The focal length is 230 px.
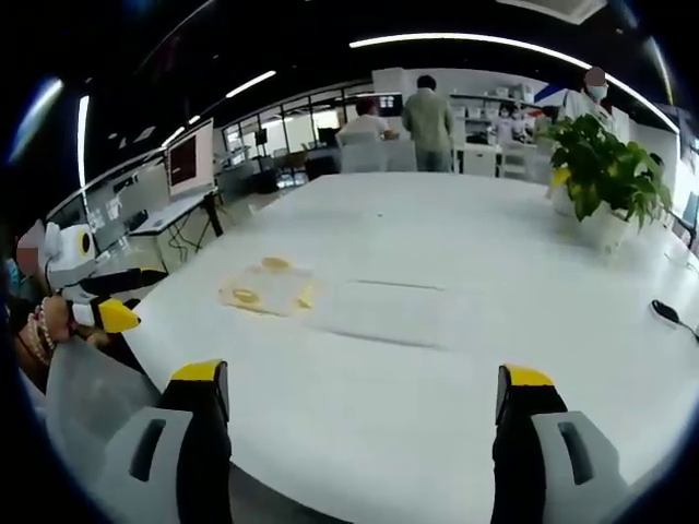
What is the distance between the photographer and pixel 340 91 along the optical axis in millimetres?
4450

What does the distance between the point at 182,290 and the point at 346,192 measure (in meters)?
0.65

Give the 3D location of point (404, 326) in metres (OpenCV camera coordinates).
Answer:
(0.058, 0.076, 0.278)

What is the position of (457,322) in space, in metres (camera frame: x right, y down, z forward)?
(0.126, 0.072, 0.270)

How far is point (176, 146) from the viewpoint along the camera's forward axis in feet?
1.98

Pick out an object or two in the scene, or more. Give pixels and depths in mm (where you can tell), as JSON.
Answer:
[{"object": "clear lid", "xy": [400, 316]}, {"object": "worktop", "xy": [438, 415], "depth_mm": 176}]

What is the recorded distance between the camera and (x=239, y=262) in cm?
47.7

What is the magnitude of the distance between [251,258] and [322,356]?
1.082ft

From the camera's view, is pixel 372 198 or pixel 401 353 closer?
pixel 401 353

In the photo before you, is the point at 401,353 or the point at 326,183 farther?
the point at 326,183

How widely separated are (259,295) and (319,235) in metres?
0.22

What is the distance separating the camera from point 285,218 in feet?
2.24

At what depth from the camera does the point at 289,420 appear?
0.611 feet

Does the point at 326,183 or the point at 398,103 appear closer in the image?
the point at 326,183

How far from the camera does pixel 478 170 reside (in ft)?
8.13

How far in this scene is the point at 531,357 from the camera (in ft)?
0.66

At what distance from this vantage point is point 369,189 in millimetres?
836

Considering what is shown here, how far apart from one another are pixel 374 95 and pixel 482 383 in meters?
3.73
